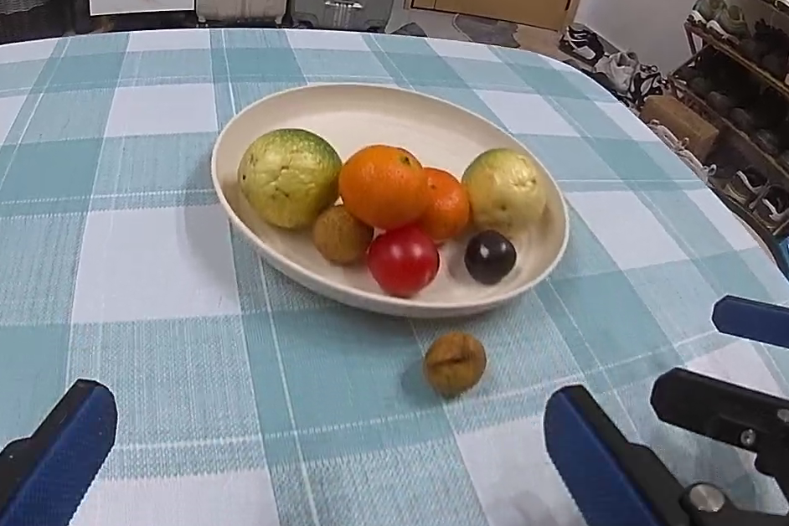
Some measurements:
What depth would a depth sensor at the camera report for the small brown fruit at (457, 360) (inches)? Format: JSON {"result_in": 8.5}
How much distance lies between the cream plate at (350, 114) and the small brown fruit at (457, 360), point to point (inches)? Format: JSON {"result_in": 9.0}
Judging by the image, how wide do you think the small brown fruit at (457, 360) is (inches)? Format: JSON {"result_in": 1.1}
